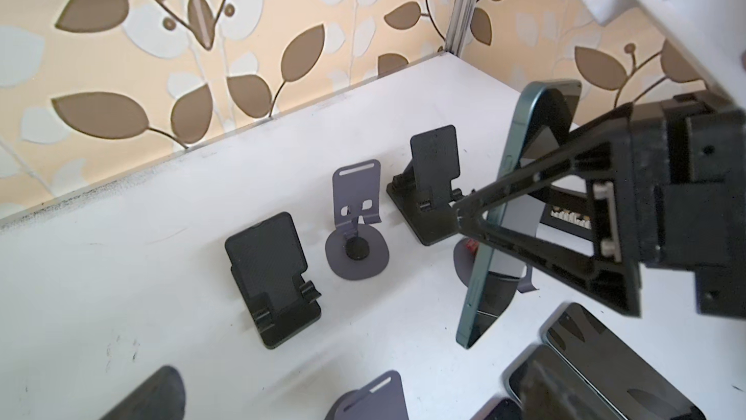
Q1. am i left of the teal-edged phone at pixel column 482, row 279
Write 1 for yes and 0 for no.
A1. 1

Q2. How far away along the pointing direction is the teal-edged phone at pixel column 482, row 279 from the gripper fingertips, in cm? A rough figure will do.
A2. 8 centimetres more.

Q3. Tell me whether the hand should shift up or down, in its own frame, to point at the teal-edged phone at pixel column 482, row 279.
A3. Move down.

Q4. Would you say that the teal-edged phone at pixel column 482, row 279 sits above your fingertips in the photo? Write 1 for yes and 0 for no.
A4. 1.

